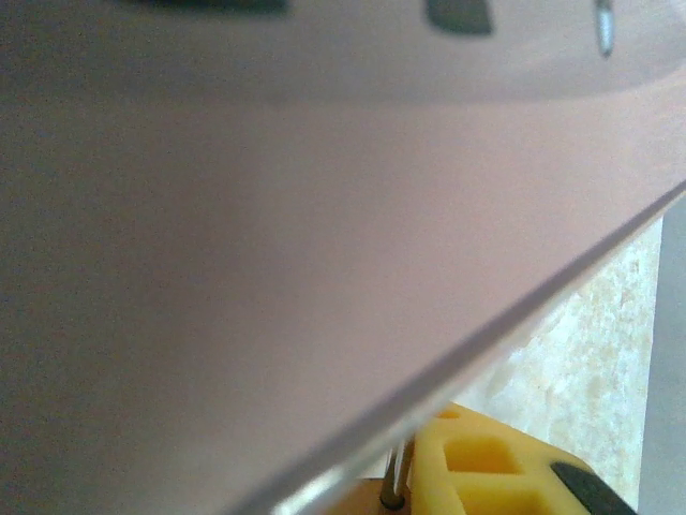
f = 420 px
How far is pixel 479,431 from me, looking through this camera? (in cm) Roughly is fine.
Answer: 7cm
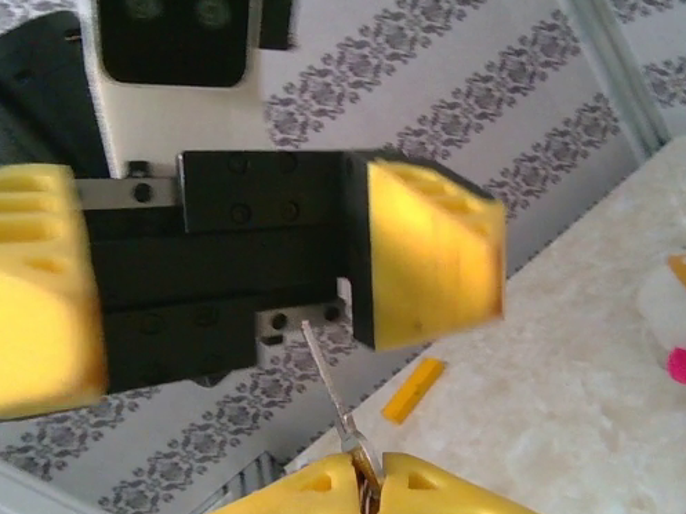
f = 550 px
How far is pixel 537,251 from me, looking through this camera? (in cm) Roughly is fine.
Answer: 81cm
